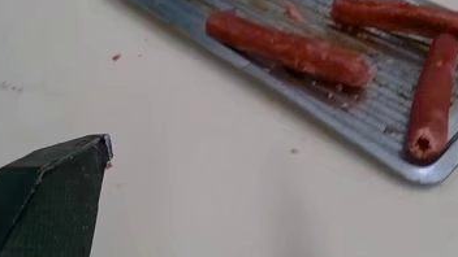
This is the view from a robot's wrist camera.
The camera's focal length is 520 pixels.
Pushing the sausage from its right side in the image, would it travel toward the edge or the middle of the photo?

the middle

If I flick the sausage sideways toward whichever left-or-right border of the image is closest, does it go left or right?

right

